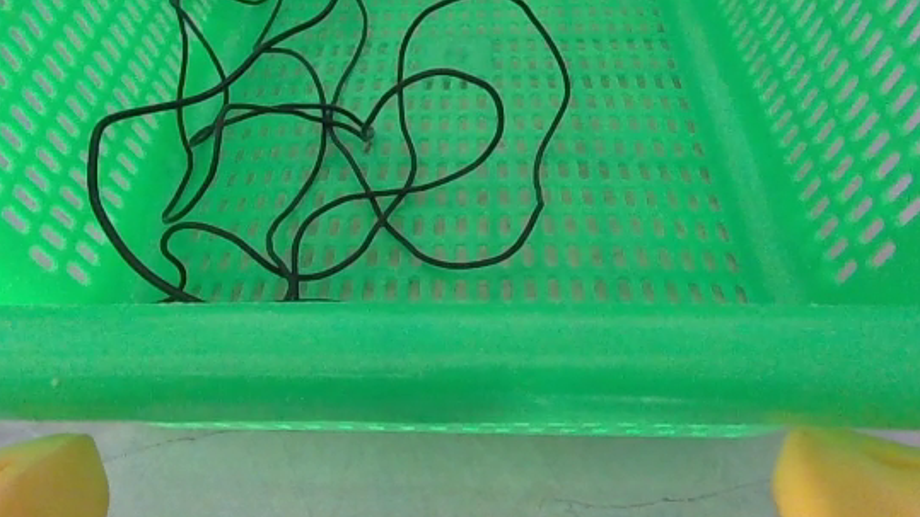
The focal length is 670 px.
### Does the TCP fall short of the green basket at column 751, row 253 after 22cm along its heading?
No.

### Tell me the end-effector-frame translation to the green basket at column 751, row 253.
9.2cm to the right, 2.3cm down, 10.1cm forward.

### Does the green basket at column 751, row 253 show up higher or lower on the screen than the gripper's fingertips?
Higher.

